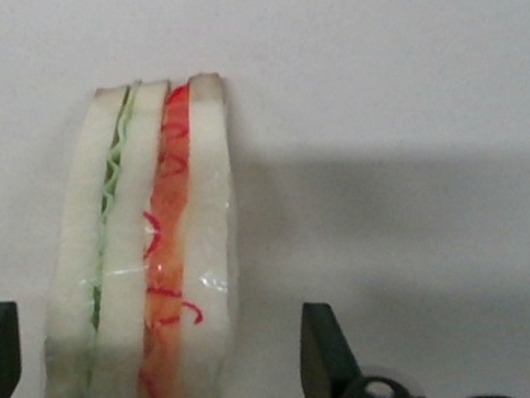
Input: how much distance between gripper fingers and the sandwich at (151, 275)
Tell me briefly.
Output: Distance from the claw tips to the sandwich at (151, 275) is estimated at 2.2 cm.
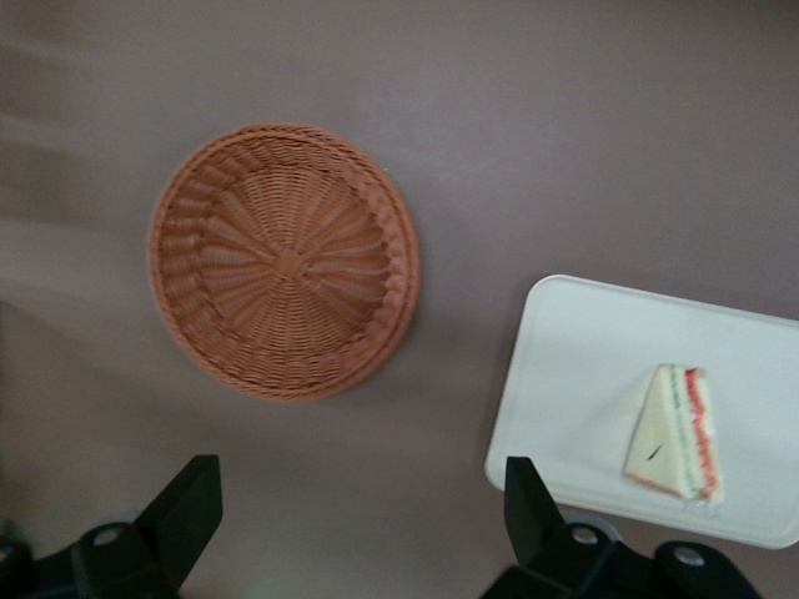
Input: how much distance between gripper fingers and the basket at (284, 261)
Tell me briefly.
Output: Distance from the claw tips to the basket at (284, 261) is estimated at 41.3 cm.
